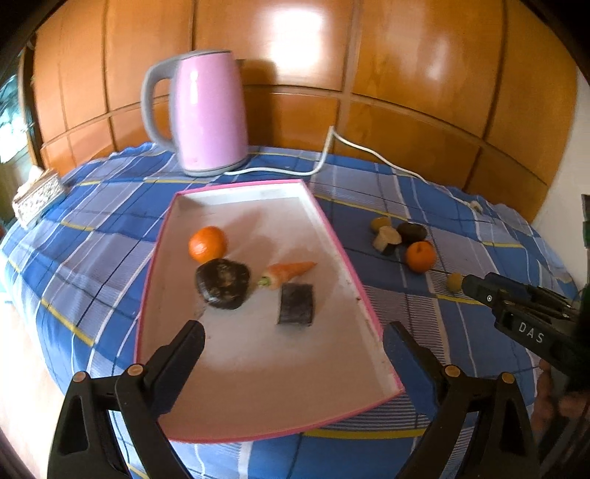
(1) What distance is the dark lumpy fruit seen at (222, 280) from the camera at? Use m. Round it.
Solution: 0.18
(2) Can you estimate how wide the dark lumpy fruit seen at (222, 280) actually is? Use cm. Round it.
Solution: 5
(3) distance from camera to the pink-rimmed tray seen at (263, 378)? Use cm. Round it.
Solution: 15
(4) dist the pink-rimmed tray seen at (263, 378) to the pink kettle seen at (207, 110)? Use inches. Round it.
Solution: 15
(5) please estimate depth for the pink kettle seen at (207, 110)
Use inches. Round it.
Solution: 12
